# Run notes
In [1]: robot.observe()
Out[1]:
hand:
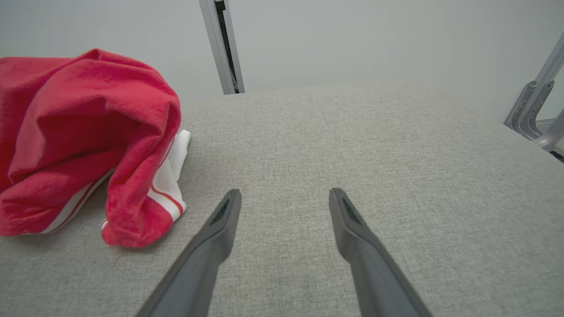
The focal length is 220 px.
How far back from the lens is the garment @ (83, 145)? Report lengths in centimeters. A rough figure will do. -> 15 centimetres
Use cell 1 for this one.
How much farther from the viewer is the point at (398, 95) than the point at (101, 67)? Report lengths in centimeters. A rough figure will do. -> 20 centimetres
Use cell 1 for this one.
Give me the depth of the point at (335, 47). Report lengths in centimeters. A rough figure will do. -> 59 centimetres
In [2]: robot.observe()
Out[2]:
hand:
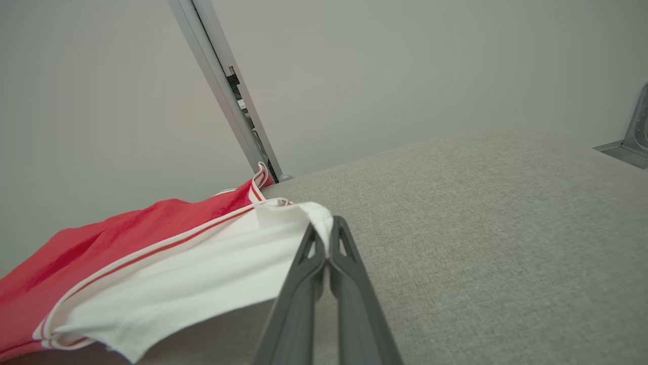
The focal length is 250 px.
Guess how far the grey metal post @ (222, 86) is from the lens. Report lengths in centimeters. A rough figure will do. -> 50 centimetres
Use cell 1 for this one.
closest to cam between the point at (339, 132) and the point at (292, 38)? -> the point at (339, 132)
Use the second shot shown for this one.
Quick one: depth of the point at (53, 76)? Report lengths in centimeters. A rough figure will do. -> 45 centimetres
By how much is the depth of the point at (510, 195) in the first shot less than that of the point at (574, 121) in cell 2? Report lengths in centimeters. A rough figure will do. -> 41 centimetres
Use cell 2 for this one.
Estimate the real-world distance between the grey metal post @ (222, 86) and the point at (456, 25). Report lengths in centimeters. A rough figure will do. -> 47 centimetres
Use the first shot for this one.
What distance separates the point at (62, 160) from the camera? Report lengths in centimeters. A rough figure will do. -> 15 centimetres
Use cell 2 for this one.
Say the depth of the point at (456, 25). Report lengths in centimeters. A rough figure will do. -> 47 centimetres
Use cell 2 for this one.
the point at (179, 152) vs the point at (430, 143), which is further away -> the point at (179, 152)
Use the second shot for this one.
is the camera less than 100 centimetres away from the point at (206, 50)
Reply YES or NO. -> YES
